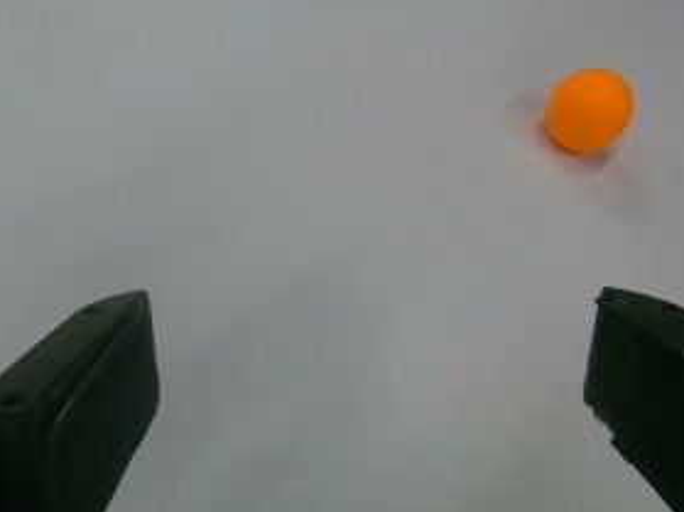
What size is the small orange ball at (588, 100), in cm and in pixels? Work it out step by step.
True size ≈ 4.0 cm
Endpoints: (588, 67), (588, 153)
Size in pixels = 153 - 67 = 86 px
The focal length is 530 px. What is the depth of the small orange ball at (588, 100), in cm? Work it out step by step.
Depth = focal length · true size / size in pixels = 530 · 4.0 / 86 = 24.7 cm
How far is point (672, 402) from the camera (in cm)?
6.4
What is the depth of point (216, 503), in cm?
16.6
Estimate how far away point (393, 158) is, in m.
0.254
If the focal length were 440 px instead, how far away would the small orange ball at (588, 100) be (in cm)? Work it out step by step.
Depth = focal length · true size / size in pixels = 440 · 4.0 / 86 = 20.5 cm
